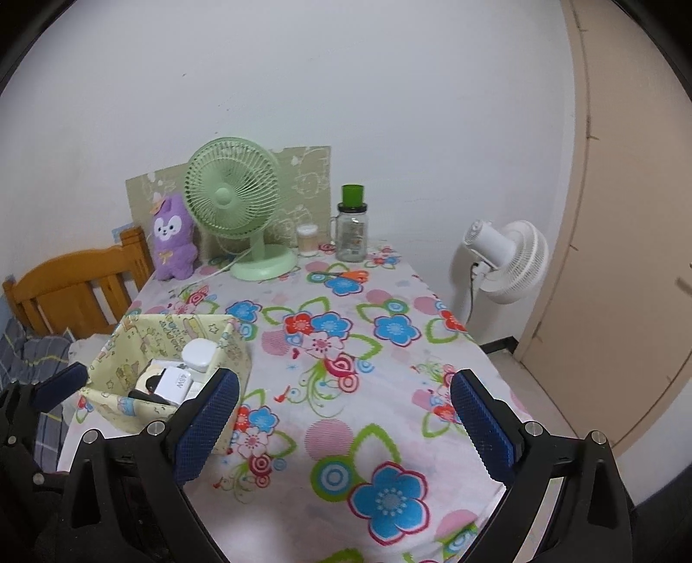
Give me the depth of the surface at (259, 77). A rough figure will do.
Approximately 47 centimetres.
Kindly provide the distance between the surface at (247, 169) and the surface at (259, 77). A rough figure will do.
Looks like 32 centimetres.
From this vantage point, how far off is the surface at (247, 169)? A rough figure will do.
Somewhere near 42 centimetres.
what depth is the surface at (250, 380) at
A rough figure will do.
The camera is 35 centimetres from the surface at (250, 380).
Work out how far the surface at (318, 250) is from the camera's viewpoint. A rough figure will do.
I'd estimate 71 centimetres.
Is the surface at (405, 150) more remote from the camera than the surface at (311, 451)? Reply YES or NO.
YES.
